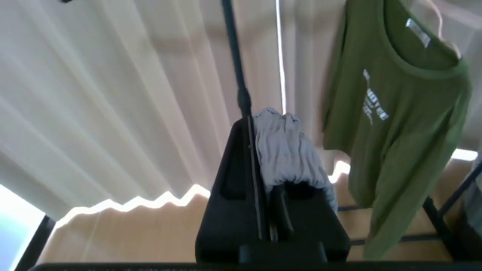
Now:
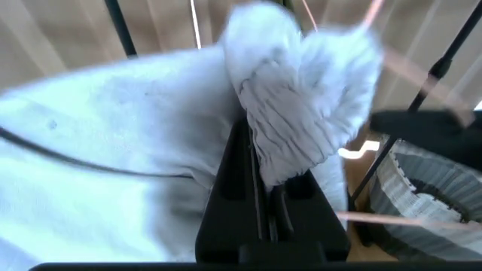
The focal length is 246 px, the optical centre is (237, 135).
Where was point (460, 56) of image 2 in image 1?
out of view
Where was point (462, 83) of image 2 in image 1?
out of view
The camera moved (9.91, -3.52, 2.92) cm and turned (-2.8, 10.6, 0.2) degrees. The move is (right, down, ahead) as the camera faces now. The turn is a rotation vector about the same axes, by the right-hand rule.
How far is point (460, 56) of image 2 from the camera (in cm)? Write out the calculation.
Match in image 1: out of view, so can't triangulate
Estimated depth: about 86.0 cm
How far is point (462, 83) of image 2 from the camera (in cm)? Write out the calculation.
Match in image 1: out of view, so can't triangulate
Estimated depth: about 94.2 cm
